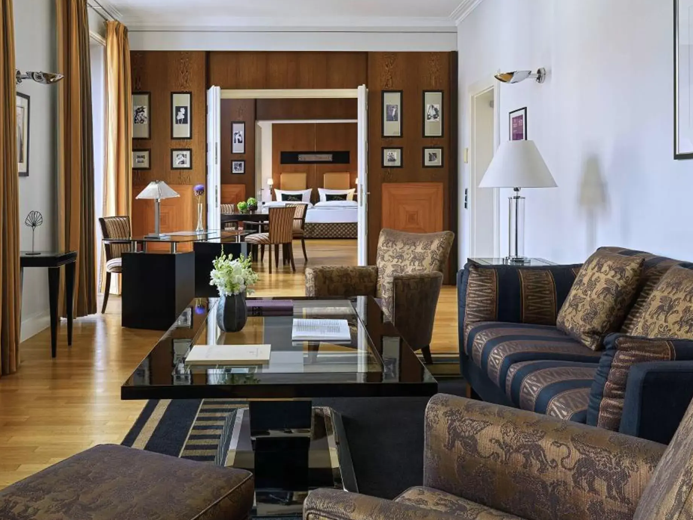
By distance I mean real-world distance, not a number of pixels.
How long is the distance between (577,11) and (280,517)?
377 centimetres

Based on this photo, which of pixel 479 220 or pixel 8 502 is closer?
pixel 8 502

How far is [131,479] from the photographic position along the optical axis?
196 cm

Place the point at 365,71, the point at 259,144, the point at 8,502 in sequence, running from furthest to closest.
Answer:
the point at 259,144 > the point at 365,71 > the point at 8,502

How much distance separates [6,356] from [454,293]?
468 cm

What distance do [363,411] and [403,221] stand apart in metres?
5.59

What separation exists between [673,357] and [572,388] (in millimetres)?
733

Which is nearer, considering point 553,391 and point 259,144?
point 553,391

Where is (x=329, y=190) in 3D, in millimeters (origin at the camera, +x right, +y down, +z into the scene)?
(-340, -1425, 17352)

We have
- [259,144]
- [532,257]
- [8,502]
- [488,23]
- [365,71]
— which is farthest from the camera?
[259,144]

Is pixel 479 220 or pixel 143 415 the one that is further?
pixel 479 220

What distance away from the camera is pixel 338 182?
57.5ft

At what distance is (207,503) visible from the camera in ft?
6.16

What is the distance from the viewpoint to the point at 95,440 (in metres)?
3.65

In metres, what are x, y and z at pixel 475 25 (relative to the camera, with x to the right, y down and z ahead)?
(1.28, -2.32, 8.29)

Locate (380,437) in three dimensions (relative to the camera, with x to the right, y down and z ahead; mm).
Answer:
(148, 761, 3638)

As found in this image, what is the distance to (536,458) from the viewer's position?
5.82 feet

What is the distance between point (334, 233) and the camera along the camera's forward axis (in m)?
16.0

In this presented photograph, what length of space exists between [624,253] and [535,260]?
1.37m

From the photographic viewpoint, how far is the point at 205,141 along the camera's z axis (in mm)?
9440

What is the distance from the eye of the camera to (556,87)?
563 centimetres

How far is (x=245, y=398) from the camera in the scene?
7.59 feet

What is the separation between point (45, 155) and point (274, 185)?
11151mm
